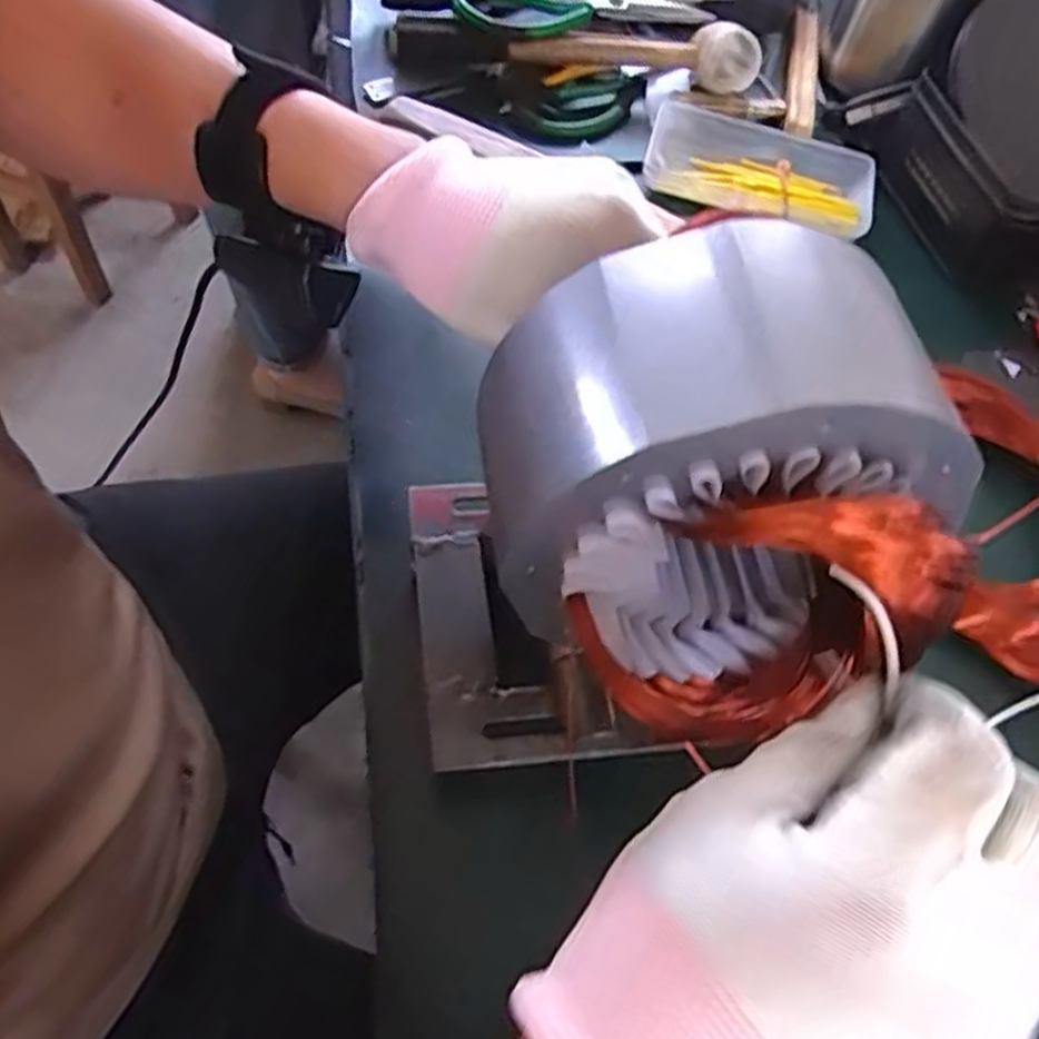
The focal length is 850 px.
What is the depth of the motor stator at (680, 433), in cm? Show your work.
Endpoints: (720, 217), (720, 744)
True size ≈ 17.3 cm
Size in the image = 744 − 217 = 527 px
Depth = focal length × true size ÷ size in the image = 850 × 17.3 ÷ 527 = 27.9 cm
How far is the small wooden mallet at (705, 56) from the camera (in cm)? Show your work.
Endpoints: (507, 58), (762, 58)
True size ≈ 18.8 cm
Size in the image = 762 − 507 = 255 px
Depth = focal length × true size ÷ size in the image = 850 × 18.8 ÷ 255 = 62.7 cm
